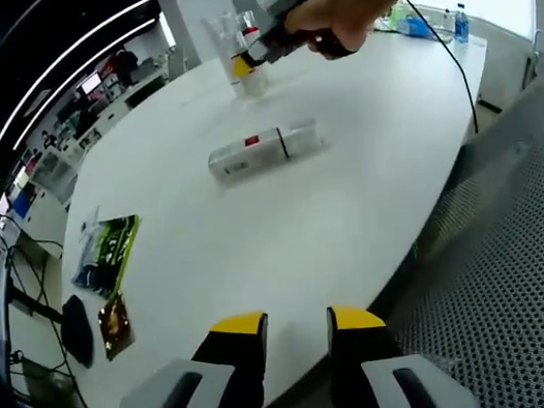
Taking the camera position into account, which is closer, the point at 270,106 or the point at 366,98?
the point at 366,98

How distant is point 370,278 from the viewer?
0.131 metres

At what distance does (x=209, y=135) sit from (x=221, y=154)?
127 millimetres

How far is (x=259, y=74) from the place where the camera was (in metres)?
0.348

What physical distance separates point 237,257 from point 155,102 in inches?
31.77

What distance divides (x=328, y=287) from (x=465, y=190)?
155mm

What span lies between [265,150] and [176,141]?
0.734 ft

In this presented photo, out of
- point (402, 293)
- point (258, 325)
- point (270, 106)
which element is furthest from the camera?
point (270, 106)

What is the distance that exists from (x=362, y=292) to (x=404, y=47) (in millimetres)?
696

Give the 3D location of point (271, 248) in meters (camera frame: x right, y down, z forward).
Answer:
(-0.001, 0.034, 0.169)

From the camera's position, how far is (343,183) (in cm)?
18.7

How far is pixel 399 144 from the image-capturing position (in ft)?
0.646

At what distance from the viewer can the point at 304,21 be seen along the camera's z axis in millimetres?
174

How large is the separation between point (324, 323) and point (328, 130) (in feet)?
0.670

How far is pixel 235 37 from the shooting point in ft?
1.009

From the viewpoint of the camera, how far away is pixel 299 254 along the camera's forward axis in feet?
0.520

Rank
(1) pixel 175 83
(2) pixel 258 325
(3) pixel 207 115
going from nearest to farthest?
(2) pixel 258 325 < (3) pixel 207 115 < (1) pixel 175 83

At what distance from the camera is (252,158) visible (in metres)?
0.220

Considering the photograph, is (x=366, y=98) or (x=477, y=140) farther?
(x=366, y=98)

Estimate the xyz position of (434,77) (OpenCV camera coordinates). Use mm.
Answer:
(305, -254, 284)

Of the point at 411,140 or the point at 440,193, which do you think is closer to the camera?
the point at 440,193

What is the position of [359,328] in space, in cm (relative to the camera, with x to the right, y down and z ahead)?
(3.7, 5.4, 7.9)

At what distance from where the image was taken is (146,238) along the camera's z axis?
8.81 inches
